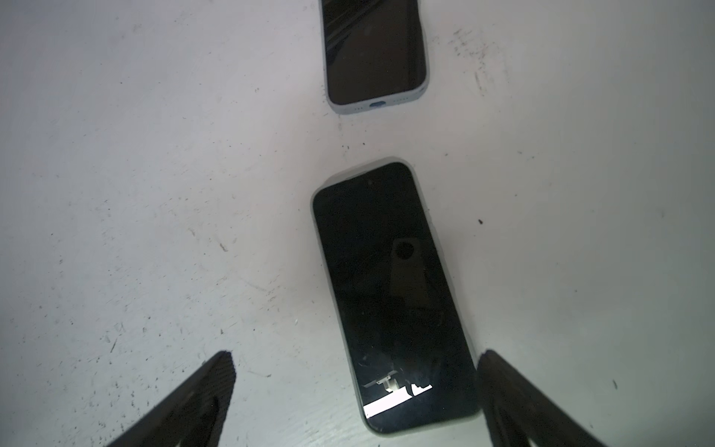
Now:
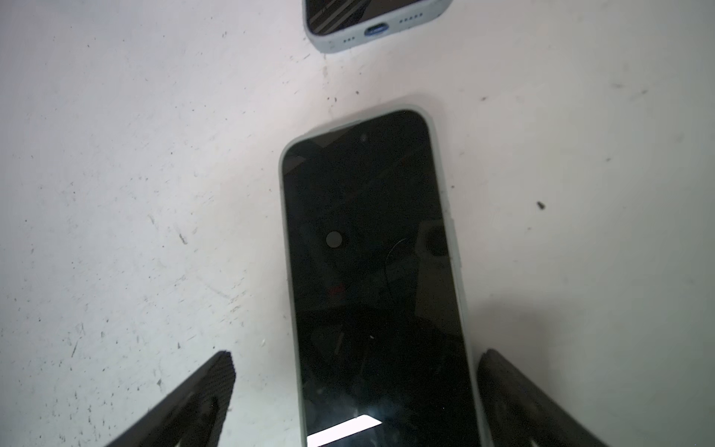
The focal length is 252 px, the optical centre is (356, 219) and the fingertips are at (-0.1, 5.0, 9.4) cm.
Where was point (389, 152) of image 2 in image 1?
[388, 189]
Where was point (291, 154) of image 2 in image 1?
[321, 194]
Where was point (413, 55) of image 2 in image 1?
[401, 122]
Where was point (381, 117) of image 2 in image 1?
[381, 168]
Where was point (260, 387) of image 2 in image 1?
[295, 355]
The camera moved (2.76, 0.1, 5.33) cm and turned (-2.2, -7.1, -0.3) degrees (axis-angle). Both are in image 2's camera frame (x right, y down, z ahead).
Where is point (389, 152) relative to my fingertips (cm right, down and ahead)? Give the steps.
In image 1: (388, 189)
Lens distortion: small
Without the rotation = (388, 189) rotated by (2.2, 7.1, 0.3) degrees = (421, 179)
Parallax in x = 421 − 389 = 32 px
Pixels from centre = 421 − 356 = 65 px
Depth = (focal length × move right − pixels from centre × move ahead) ÷ parallax = (252 × 2.76 − 65 × 5.33) ÷ 32 = (695.52 − 346.45) ÷ 32 = 349.07 ÷ 32 = 10.9 cm
Right of the camera ≈ 1.4 cm
Down from the camera ≈ -2.7 cm
Offset = (right, down, depth) − fingertips = (1.4, -2.7, 10.9) − (-0.1, 5.0, 9.4) = (1.5, -7.7, 1.5) cm
Would the fingertips close on that exact spot? no
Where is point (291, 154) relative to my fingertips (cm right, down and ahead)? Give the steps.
In image 1: (321, 194)
Lens distortion: small
Without the rotation = (321, 194) rotated by (2.2, 7.1, 0.3) degrees = (353, 184)
Parallax in x = 353 − 291 = 62 px
Pixels from centre = 353 − 356 = -3 px
Depth = (focal length × move right − pixels from centre × move ahead) ÷ parallax = (252 × 2.76 − (-3) × 5.33) ÷ 62 = (695.52 − (-15.99)) ÷ 62 = 711.51 ÷ 62 = 11.5 cm
Right of the camera ≈ -3.0 cm
Down from the camera ≈ -2.8 cm
Offset = (right, down, depth) − fingertips = (-3.0, -2.8, 11.5) − (-0.1, 5.0, 9.4) = (-2.9, -7.8, 2.1) cm
Would the fingertips close on that exact spot? no
